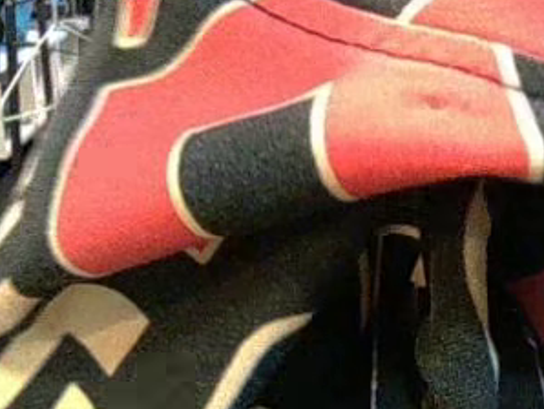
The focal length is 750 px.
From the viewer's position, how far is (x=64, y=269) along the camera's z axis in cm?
9.8

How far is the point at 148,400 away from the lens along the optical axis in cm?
10.0

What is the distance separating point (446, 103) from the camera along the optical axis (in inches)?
3.07

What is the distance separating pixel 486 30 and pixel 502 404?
3.9cm

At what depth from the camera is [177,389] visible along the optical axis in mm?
97

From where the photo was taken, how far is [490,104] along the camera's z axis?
74 millimetres

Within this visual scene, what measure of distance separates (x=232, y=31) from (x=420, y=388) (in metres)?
0.05

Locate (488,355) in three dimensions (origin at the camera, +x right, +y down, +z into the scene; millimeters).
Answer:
(21, 15, 71)

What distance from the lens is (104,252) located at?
94 mm

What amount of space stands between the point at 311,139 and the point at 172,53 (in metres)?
0.03

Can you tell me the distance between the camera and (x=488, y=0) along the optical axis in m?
0.08

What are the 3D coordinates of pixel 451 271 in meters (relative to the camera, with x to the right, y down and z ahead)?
(0.018, 0.007, 0.074)

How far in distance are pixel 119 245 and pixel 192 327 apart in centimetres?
1.4

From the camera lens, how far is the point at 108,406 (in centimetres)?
10.4

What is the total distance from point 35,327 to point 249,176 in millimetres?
49

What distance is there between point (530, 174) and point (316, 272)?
32 mm

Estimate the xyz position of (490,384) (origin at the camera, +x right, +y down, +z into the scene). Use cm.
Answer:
(2.1, 1.7, 6.9)

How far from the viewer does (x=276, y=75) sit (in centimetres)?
8.6
